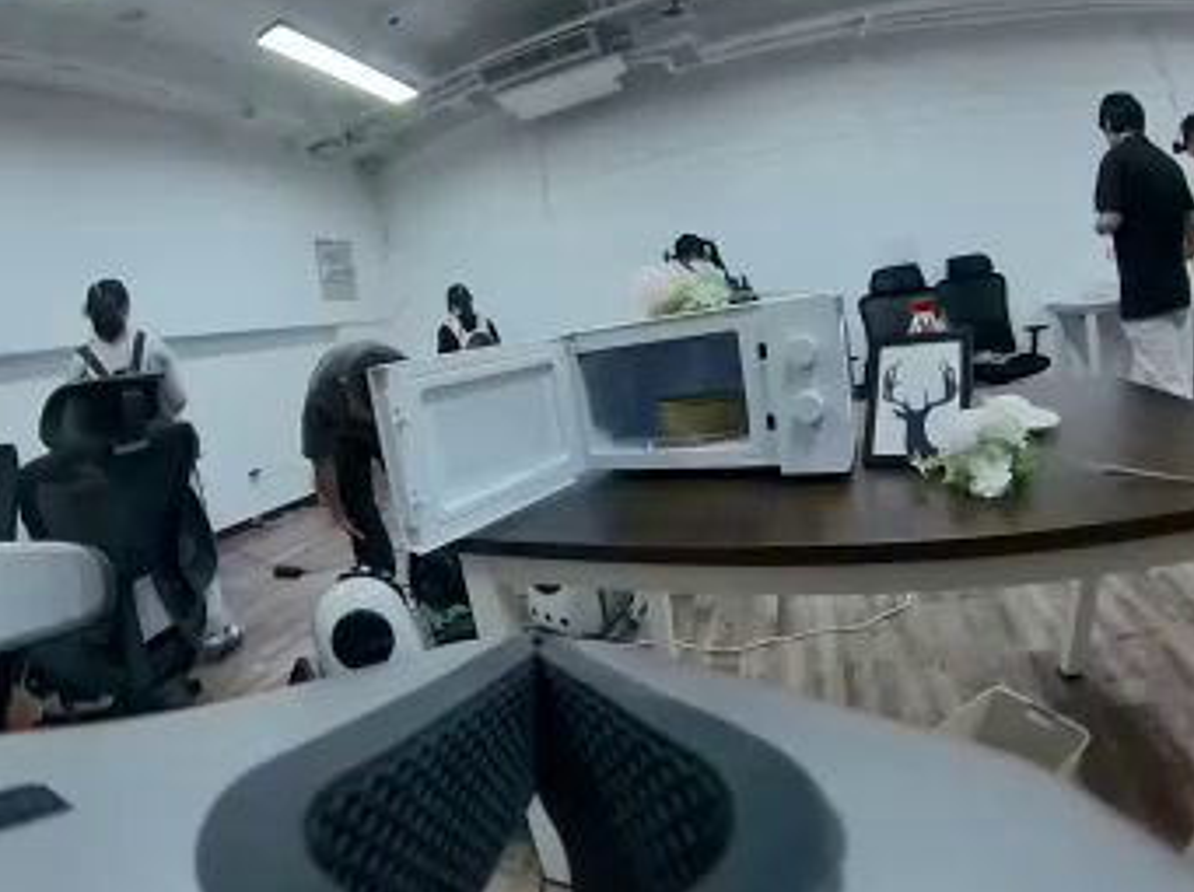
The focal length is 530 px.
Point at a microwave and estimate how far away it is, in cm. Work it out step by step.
Pixel: (481, 432)
Opposite edges: (388, 461), (849, 376)
Size in pixels = √((849 - 388)² + (461 - 376)²) = 469 px
Real size ≈ 62.0 cm
Depth = focal length × real size / size in pixels = 530 × 62.0 / 469 = 70.1 cm
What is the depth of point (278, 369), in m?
4.139
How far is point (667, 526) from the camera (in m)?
0.657
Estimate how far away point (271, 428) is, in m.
4.039
